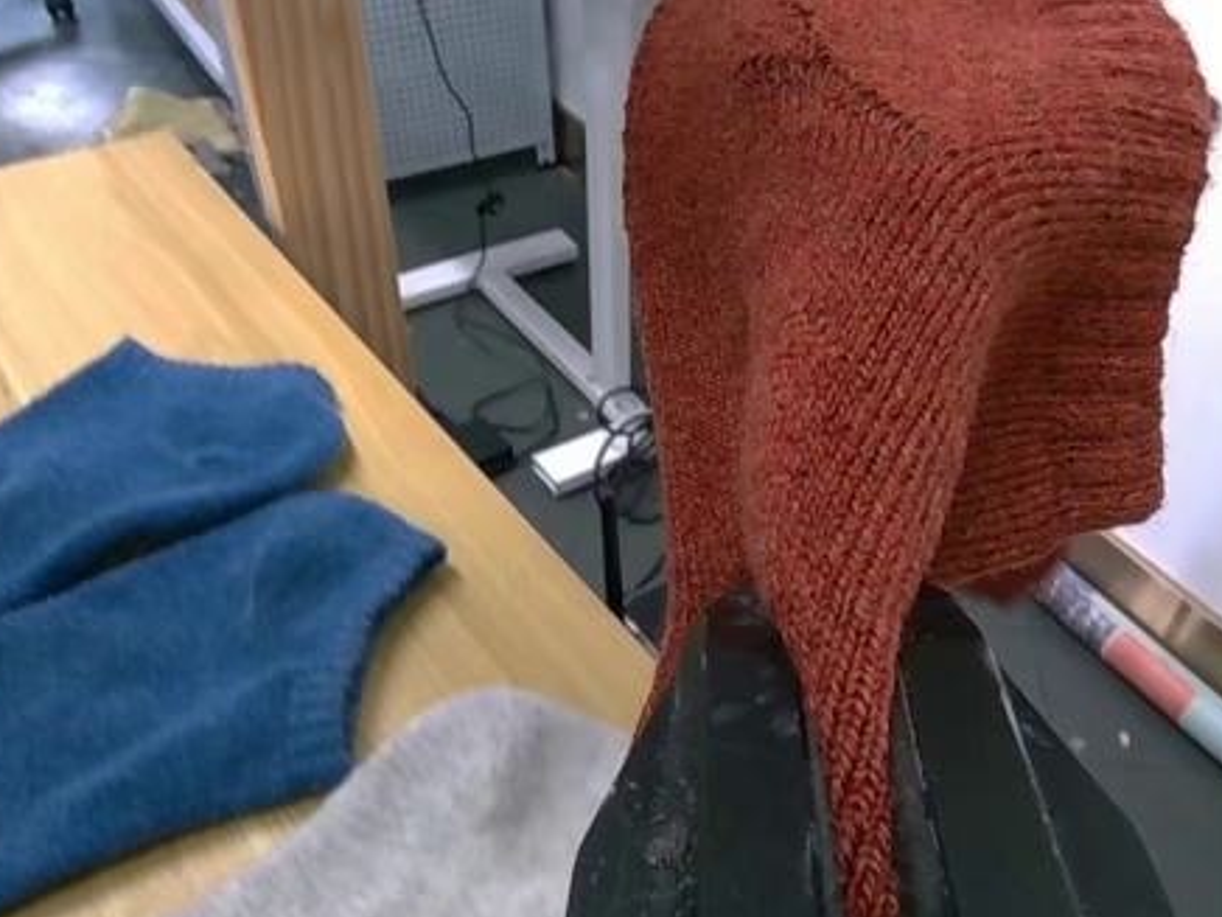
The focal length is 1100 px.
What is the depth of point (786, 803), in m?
0.063
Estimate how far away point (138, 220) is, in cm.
45.2
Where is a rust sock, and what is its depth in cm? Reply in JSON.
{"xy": [923, 127], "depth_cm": 9.1}
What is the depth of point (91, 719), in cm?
25.7
